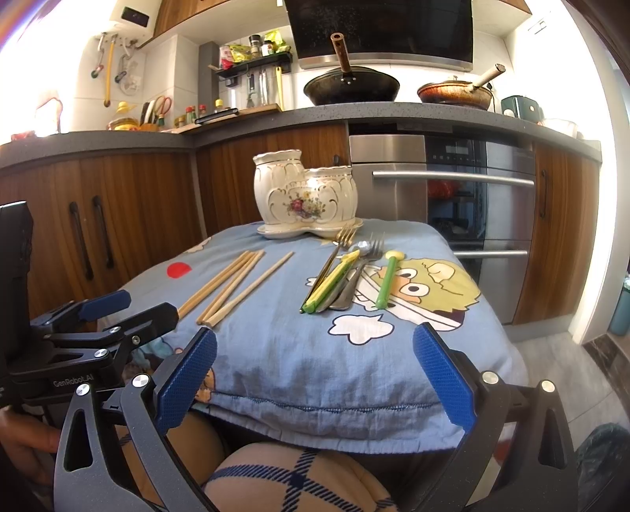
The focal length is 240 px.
Is it more than 3.7 inches from the camera to the green-handled spoon at (386, 282)?
Yep
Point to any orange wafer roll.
I'd need a view that shows the orange wafer roll, and this one doesn't.
